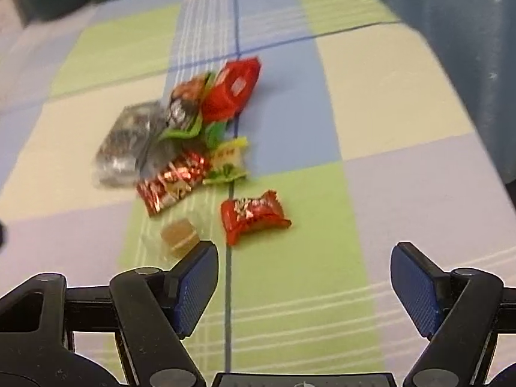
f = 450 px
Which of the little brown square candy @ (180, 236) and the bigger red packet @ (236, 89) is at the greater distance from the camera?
The bigger red packet is the farther one.
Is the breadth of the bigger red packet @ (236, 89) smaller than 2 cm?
no
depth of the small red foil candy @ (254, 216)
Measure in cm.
26.4 cm or so.
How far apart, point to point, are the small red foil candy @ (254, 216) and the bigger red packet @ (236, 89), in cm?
~13.0 cm
